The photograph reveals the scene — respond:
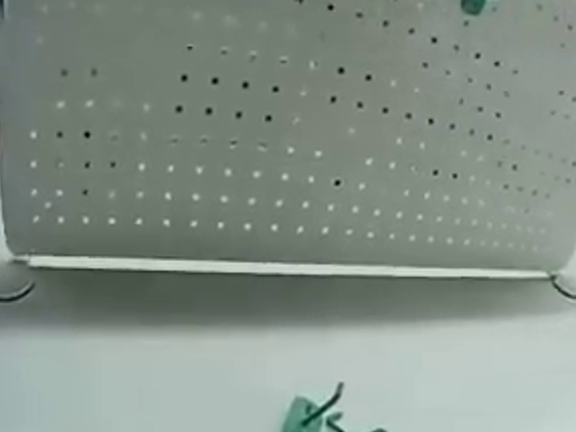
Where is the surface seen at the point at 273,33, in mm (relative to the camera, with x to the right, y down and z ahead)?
(-18, -148, 329)

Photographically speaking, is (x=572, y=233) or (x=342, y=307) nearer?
(x=342, y=307)

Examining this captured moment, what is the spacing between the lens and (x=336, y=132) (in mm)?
380

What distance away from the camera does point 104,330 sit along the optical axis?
0.316 m

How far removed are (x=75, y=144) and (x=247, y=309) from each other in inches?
8.32

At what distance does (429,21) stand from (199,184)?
0.249 metres

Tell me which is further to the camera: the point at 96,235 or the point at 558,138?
the point at 558,138

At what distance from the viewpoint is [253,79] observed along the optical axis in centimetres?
34.4

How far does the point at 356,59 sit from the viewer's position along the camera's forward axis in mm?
351

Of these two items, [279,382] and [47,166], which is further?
[47,166]

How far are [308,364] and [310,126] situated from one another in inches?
7.89

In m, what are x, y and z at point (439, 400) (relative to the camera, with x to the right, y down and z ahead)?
(0.115, 0.146, 0.299)

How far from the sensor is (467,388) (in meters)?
0.315

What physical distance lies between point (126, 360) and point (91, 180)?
0.155 metres

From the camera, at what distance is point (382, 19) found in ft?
1.107

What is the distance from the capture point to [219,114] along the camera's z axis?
35.1 centimetres

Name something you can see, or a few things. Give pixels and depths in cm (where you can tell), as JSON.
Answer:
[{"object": "round white table", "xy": [13, 418]}, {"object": "white perforated mounting plate", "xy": [296, 95], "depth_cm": 35.7}]

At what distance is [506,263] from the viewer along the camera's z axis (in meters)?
0.507
